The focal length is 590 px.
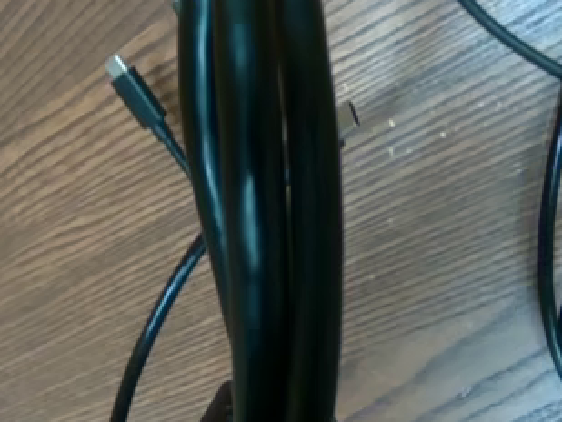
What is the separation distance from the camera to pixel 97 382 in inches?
11.66

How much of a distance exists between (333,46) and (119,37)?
9.7 cm

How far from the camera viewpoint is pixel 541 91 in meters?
0.205

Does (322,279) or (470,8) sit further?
(470,8)

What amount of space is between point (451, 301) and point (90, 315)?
0.564 feet

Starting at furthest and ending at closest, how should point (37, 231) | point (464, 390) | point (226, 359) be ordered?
point (37, 231) > point (226, 359) > point (464, 390)

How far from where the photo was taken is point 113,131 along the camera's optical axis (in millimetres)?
267

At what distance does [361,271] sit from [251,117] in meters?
0.185

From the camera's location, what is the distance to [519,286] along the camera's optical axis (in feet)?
0.718

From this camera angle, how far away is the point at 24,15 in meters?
0.272

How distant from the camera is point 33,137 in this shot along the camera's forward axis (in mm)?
283

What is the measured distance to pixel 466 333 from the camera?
229 millimetres

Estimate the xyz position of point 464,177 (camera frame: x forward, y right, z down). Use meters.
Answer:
(0.219, 0.068, -0.012)

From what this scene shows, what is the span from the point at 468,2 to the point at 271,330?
0.180m

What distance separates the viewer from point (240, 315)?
0.210 ft

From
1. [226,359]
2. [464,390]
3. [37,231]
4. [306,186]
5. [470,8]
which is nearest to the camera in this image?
[306,186]

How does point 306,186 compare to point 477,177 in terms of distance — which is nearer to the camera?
point 306,186

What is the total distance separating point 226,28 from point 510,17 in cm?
17.4

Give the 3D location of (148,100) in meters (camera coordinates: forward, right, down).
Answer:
(0.251, -0.056, -0.047)

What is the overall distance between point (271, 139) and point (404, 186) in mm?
172

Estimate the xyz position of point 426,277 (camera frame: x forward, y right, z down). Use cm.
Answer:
(23.0, 5.7, 2.6)

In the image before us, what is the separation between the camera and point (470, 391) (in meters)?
0.232
